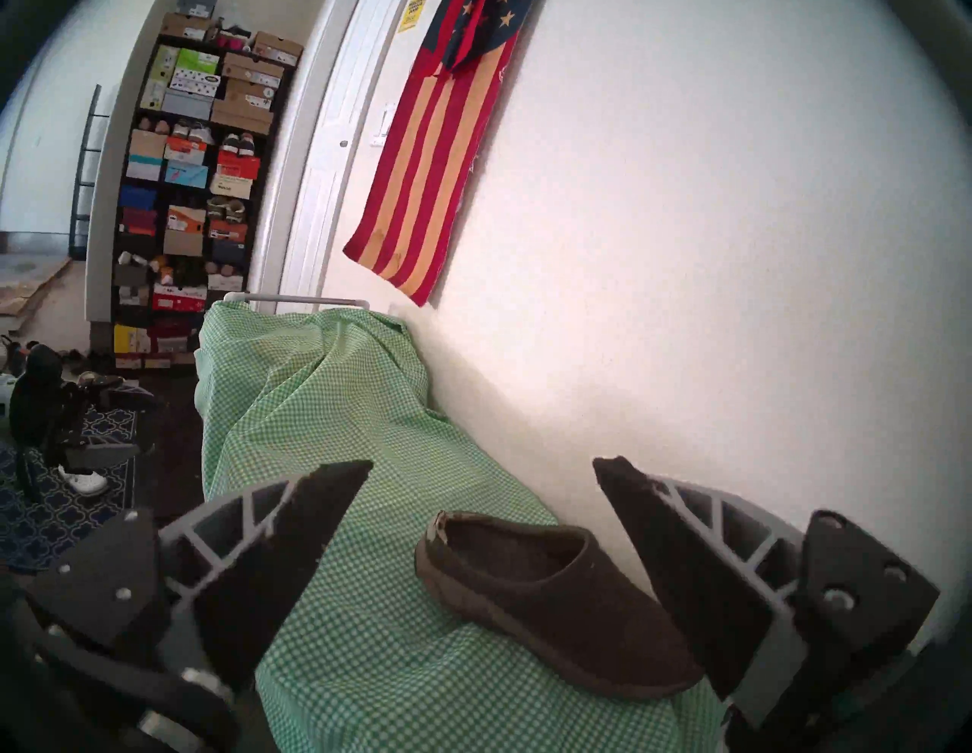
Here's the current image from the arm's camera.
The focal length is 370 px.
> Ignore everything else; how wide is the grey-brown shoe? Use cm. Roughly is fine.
10 centimetres
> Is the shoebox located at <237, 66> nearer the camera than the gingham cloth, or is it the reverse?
the gingham cloth
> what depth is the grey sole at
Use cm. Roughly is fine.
28 centimetres
